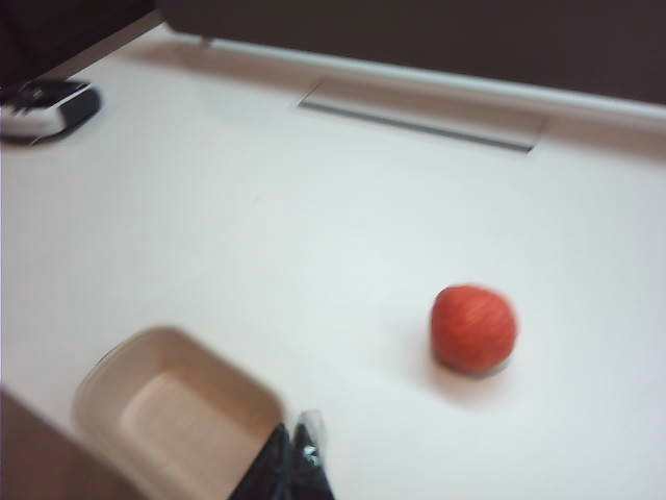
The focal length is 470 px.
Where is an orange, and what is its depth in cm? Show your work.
Location: (474, 328)
Opposite edges: (430, 330), (517, 330)
Size in the image = 517 − 430 = 87 px
True size ≈ 7.1 cm
Depth = focal length × true size ÷ size in the image = 470 × 7.1 ÷ 87 = 38.4 cm
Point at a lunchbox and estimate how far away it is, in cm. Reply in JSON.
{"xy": [172, 411], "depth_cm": 42.8}
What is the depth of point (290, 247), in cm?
55.8
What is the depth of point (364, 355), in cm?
44.7
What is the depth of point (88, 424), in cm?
42.4
